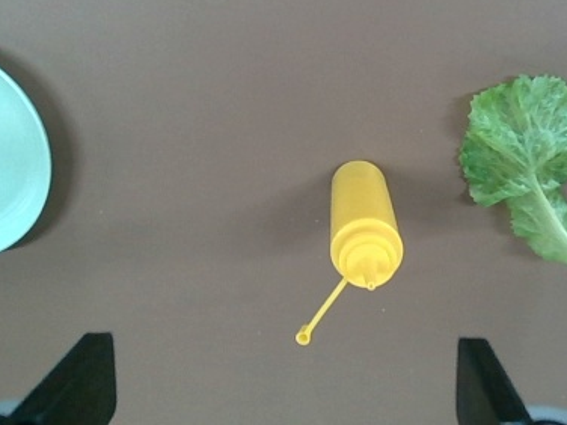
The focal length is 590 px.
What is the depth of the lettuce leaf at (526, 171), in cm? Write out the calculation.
Physical size ≈ 14.0 cm
Endpoints: (524, 238), (530, 76)
Size in the image = sqrt((530 - 524)^2 + (238 - 76)^2) = 162 px
Depth = focal length * physical size / size in the image = 590 * 14.0 / 162 = 51.0 cm
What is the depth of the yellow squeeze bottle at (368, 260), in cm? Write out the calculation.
Physical size ≈ 4.4 cm
Endpoints: (331, 252), (397, 268)
Size in the image = sqrt((397 - 331)^2 + (268 - 252)^2) = 68 px
Depth = focal length * physical size / size in the image = 590 * 4.4 / 68 = 38.2 cm
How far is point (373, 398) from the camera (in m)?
0.58
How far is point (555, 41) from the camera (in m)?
0.48
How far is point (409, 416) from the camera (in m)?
0.58
